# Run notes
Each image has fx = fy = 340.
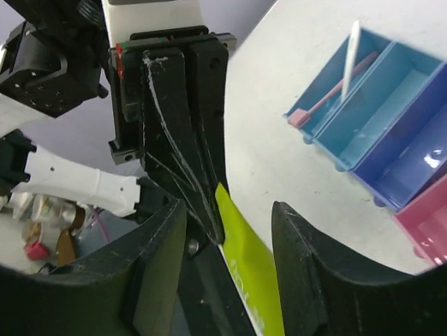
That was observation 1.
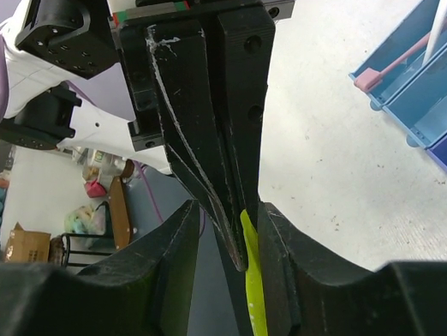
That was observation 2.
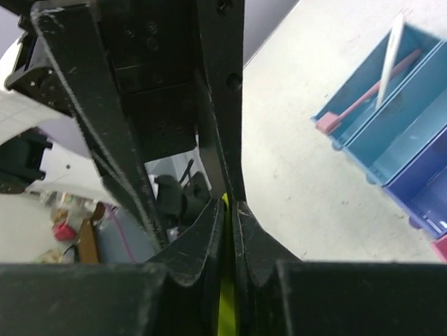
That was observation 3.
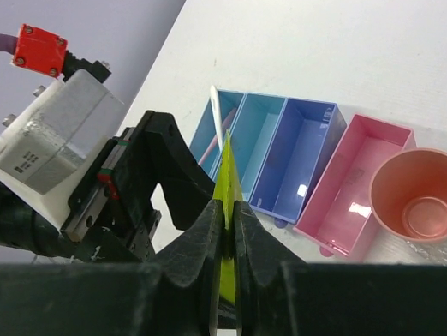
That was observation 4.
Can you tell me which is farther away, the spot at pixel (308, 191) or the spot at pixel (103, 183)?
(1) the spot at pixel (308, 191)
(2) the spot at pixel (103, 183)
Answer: (1) the spot at pixel (308, 191)
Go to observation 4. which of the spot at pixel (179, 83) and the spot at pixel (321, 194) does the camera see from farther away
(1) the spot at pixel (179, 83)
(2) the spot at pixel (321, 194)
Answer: (1) the spot at pixel (179, 83)
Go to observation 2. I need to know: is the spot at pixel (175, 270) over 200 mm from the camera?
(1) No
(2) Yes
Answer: (1) No
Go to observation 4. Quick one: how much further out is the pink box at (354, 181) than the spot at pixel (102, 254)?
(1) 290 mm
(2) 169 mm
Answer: (1) 290 mm
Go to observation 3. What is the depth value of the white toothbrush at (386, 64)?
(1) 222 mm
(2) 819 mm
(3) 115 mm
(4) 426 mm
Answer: (4) 426 mm
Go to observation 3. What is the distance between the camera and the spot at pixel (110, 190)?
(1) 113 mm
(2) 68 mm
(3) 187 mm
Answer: (3) 187 mm
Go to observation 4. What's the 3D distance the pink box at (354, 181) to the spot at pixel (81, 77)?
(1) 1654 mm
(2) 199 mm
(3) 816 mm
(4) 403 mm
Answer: (4) 403 mm
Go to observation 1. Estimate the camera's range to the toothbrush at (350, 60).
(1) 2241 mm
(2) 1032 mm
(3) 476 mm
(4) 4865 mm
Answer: (3) 476 mm
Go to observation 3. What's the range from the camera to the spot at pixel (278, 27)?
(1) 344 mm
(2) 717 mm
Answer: (2) 717 mm
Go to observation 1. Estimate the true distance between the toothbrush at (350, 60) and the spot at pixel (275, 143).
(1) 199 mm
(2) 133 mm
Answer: (1) 199 mm
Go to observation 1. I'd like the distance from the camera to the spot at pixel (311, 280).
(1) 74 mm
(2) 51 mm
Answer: (1) 74 mm
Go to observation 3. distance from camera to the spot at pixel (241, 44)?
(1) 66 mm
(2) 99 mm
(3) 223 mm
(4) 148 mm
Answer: (4) 148 mm
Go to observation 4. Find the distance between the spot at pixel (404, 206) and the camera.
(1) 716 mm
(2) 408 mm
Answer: (2) 408 mm
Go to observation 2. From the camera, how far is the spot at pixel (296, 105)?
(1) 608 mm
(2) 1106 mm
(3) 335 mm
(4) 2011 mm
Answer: (1) 608 mm
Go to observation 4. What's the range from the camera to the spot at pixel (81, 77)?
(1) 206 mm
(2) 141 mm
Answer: (2) 141 mm
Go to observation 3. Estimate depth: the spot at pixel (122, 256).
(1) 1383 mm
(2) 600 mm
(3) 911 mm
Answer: (3) 911 mm
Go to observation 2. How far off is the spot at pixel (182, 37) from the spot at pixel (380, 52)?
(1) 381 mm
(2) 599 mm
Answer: (1) 381 mm
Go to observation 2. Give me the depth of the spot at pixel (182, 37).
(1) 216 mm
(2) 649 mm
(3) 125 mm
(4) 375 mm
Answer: (3) 125 mm
